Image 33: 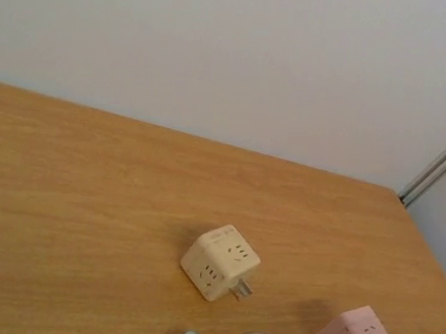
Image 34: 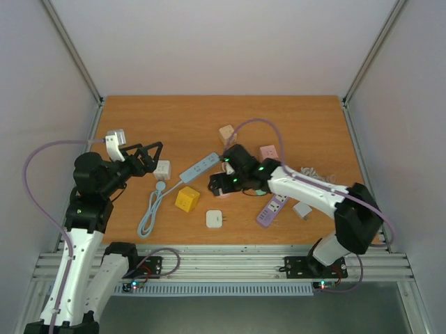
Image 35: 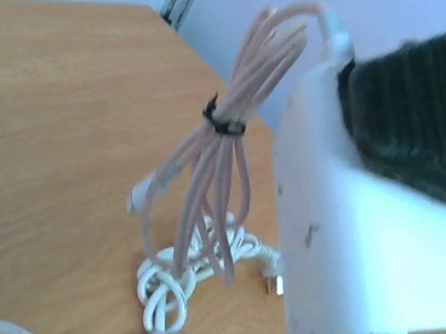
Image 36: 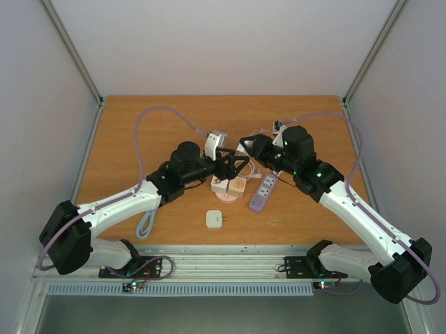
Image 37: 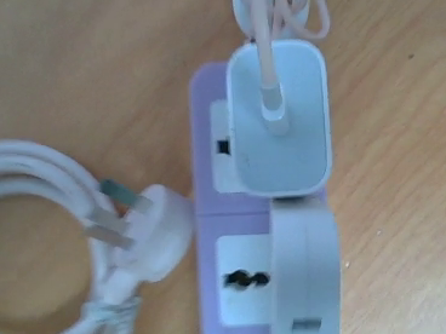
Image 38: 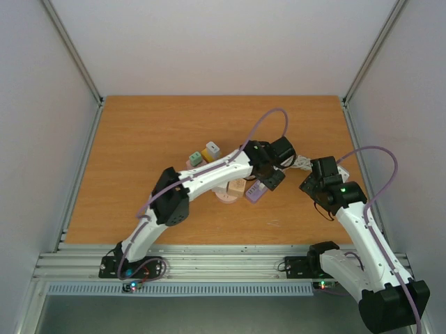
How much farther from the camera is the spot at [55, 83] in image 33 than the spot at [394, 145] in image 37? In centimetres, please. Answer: 43.6 cm.
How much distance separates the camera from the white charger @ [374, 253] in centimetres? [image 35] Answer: 6.4 cm.
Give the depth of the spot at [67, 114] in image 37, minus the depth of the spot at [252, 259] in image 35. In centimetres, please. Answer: -26.4 cm.
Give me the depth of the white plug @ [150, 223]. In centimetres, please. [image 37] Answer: 17.8 cm.
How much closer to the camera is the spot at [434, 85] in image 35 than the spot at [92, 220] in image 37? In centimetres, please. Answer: 11.8 cm.
